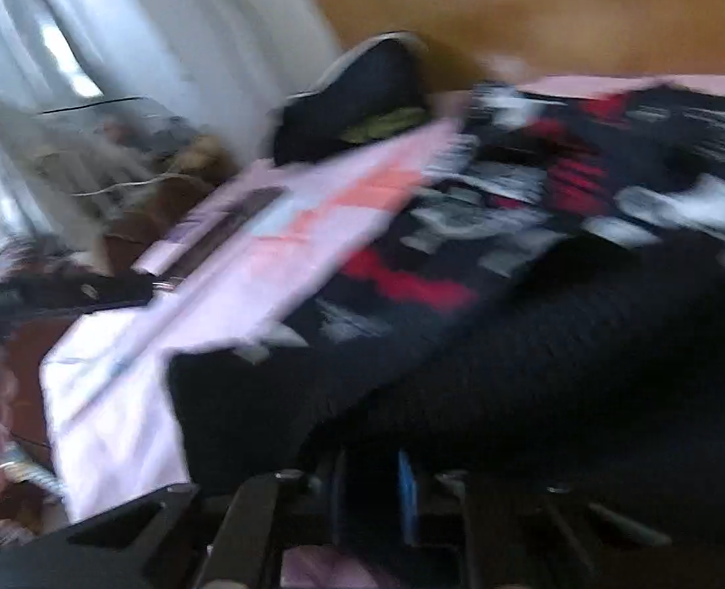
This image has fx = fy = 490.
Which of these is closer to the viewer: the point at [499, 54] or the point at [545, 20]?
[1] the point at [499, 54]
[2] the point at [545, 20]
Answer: 2
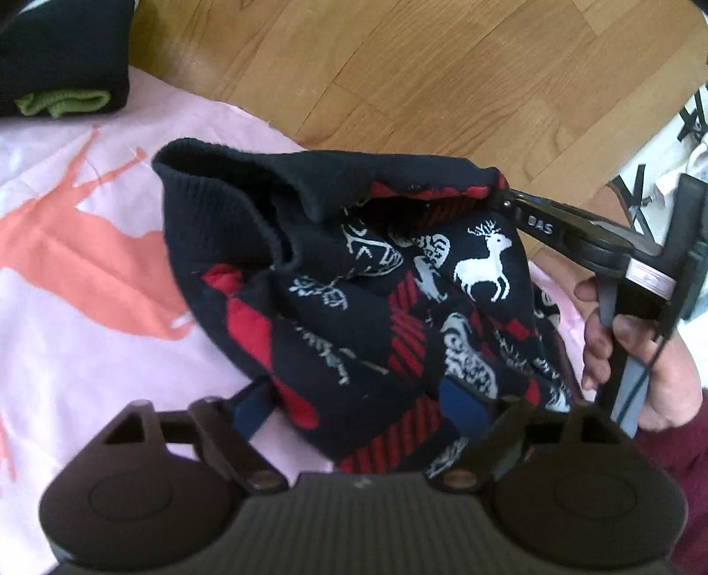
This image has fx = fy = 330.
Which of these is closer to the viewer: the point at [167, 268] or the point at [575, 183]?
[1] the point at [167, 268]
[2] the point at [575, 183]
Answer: 1
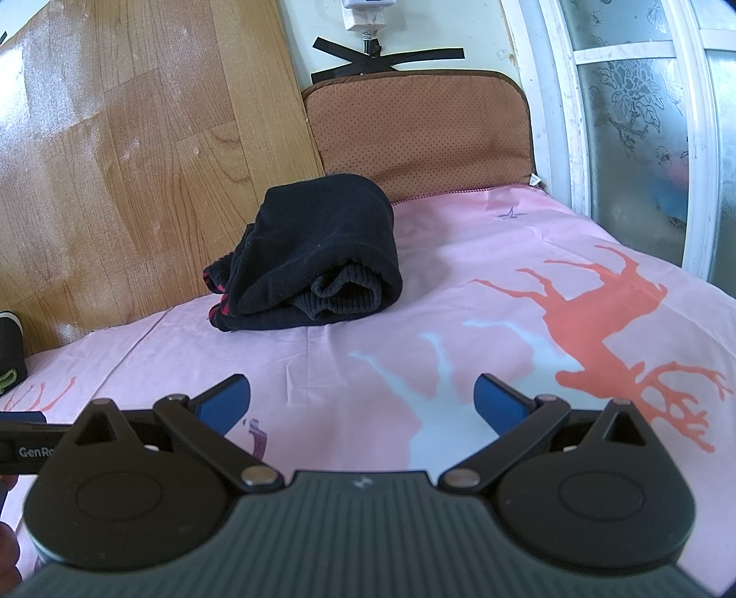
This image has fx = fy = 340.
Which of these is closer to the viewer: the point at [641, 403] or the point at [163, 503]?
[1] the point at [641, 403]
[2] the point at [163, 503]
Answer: 2
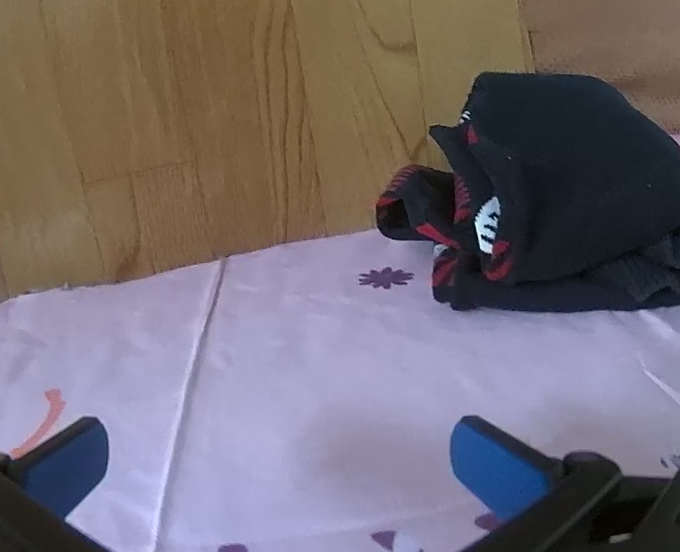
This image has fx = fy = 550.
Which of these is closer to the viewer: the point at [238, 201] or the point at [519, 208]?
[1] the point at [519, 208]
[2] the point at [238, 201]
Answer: 1
